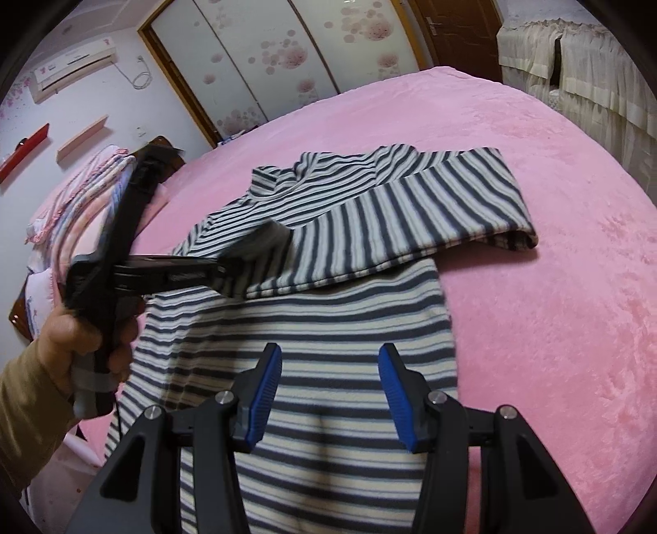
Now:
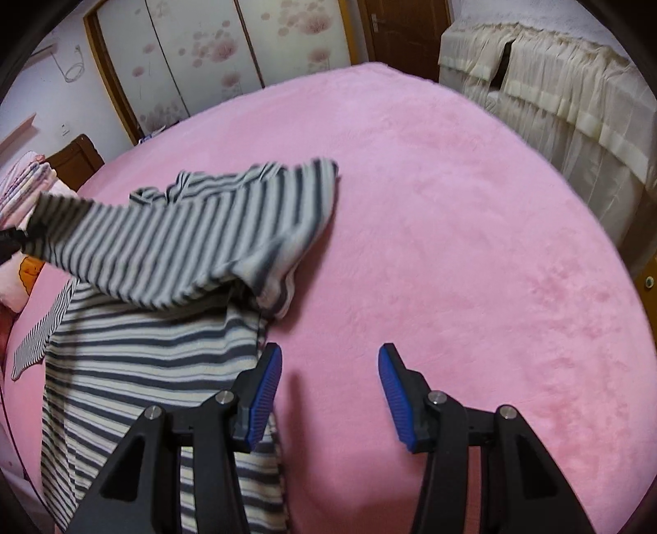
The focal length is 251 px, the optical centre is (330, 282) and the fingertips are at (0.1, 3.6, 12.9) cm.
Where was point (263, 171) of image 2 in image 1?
[391, 151]
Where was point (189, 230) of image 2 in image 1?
[334, 199]
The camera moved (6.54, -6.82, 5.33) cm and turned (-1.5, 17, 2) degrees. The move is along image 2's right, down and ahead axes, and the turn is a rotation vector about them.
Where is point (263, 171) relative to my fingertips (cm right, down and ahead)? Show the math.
Same point in image 1: (391, 151)
Lens distortion: too large to triangulate
Depth by eye ~ 26.3 cm
Right of the camera ~ -7.8 cm
Down from the camera ~ -12.8 cm
From the fingertips = (right, down, depth) - fingertips = (-7.8, -12.8, 26.3) - (0.1, 3.6, 12.9) = (-7.9, -16.4, 13.4) cm
Between the fingers? no
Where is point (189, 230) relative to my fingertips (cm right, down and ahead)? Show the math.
Same point in image 1: (334, 199)
Lens distortion: too large to triangulate
Depth by eye ~ 22.1 cm
Right of the camera ~ -14.3 cm
Down from the camera ~ -5.2 cm
From the fingertips = (right, down, depth) - fingertips = (-14.3, -5.2, 22.1) - (0.1, 3.6, 12.9) = (-14.4, -8.8, 9.2) cm
Between the fingers? no
